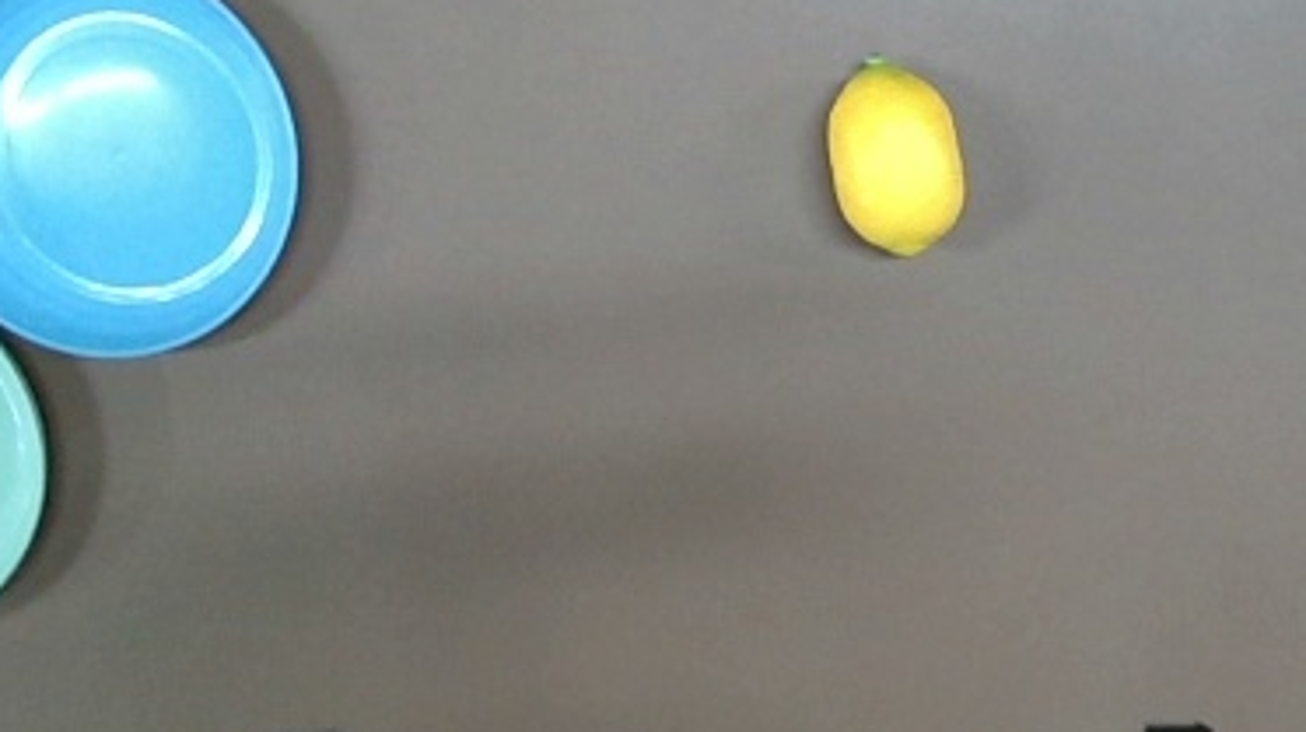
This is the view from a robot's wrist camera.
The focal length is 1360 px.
Which side, left or right, should the arm veer to deliberately nudge the blue plate seen at (96, 124)?
(a) left
(b) right

(a)

If a camera held a short fixed distance away must tile images to capture a whole object, which of the blue plate seen at (96, 124) or the lemon would need more tiles?
(a) the blue plate
(b) the lemon

(a)

Suppose a gap were cut just big enough for the lemon to drop through. Could the blue plate seen at (96, 124) be dropped through it?
(a) yes
(b) no

(b)

